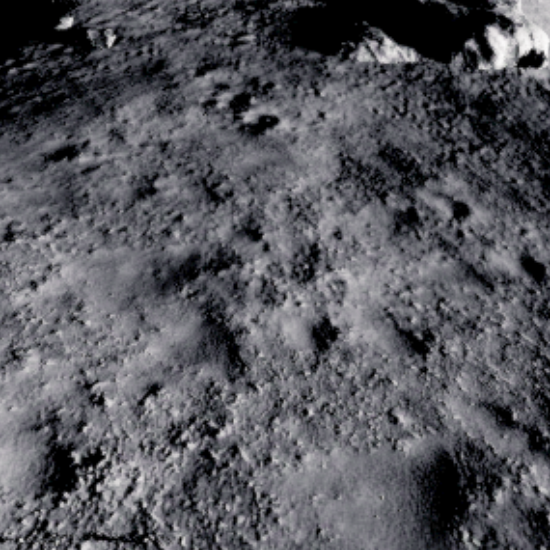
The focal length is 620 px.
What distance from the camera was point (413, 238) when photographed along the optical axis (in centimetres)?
954

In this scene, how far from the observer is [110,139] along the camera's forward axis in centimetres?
1126

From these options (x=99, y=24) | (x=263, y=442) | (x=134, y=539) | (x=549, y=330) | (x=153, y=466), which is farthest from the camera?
(x=99, y=24)

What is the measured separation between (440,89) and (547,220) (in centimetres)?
702

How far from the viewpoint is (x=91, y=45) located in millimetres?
15986

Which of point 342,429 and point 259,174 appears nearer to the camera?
point 342,429

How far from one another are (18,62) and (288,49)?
706 cm

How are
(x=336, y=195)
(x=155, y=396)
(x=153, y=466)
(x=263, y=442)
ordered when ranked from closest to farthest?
(x=153, y=466), (x=263, y=442), (x=155, y=396), (x=336, y=195)

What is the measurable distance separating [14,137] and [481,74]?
42.4ft

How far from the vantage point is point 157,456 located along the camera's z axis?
4.83m

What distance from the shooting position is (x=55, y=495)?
430 cm

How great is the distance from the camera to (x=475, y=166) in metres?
12.8

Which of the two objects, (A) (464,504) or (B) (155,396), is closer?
(A) (464,504)

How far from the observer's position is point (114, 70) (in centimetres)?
1485

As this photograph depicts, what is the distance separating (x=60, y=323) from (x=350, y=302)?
133 inches

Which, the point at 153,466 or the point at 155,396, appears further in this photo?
the point at 155,396

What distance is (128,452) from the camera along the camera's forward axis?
4.80 m

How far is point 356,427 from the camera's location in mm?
5503

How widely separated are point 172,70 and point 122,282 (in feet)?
30.6

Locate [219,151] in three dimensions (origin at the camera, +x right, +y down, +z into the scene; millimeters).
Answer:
(-1023, -2079, 11524)

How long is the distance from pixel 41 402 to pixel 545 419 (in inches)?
187

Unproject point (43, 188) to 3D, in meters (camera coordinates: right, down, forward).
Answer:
(-3.41, -1.20, 9.27)

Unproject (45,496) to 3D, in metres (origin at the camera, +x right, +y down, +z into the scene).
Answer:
(-1.70, 1.64, 4.26)
